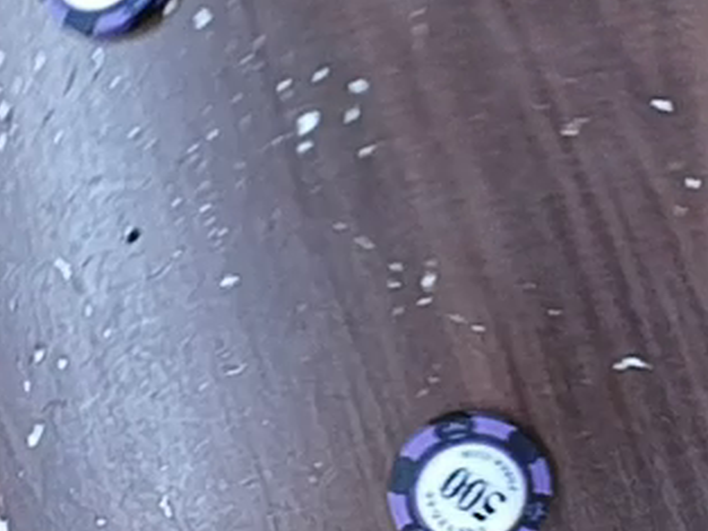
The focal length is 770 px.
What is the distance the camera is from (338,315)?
7.49 inches

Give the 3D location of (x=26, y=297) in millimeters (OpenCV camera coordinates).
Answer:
(-89, 9, 197)

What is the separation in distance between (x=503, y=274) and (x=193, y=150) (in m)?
0.08

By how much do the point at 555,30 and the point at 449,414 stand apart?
10.1 cm

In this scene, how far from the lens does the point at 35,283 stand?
0.644 ft

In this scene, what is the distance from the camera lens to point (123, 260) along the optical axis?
19.4cm

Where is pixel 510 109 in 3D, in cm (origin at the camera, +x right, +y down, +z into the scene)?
(3.9, -3.9, 18.6)

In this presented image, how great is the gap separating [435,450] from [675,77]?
11.3cm

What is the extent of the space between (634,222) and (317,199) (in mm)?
80

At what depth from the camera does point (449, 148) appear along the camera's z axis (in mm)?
187

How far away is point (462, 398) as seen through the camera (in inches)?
7.41

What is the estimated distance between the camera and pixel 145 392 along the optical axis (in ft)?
0.64

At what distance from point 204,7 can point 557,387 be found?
13.3 cm

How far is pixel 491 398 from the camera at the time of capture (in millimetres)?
188

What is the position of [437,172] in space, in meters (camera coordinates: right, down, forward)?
(0.021, -0.023, 0.188)

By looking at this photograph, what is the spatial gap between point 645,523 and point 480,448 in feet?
0.17

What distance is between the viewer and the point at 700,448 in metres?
0.18

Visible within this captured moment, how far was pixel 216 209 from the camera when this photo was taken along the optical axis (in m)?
0.19
